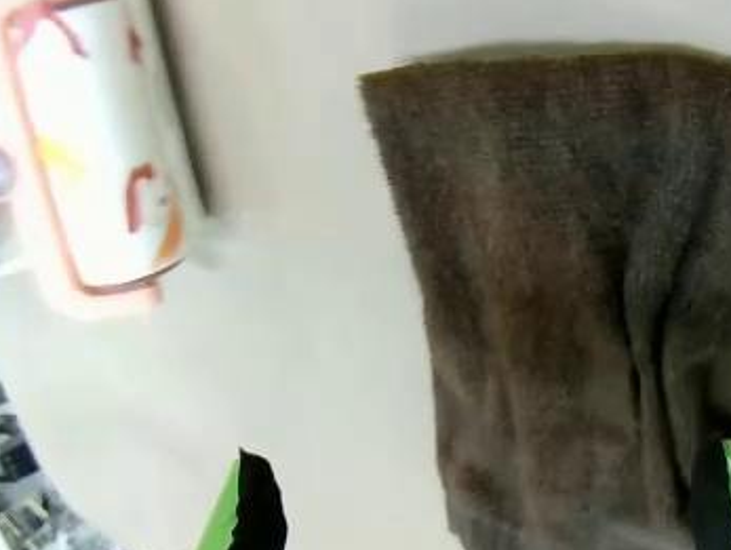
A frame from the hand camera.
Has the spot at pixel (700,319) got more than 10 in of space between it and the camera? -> no
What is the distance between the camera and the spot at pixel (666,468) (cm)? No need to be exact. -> about 18 cm
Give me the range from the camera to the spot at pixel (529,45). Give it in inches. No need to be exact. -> about 7 in
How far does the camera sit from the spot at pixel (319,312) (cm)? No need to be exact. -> about 29 cm
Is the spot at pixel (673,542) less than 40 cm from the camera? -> yes
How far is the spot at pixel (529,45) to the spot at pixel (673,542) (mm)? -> about 136 mm
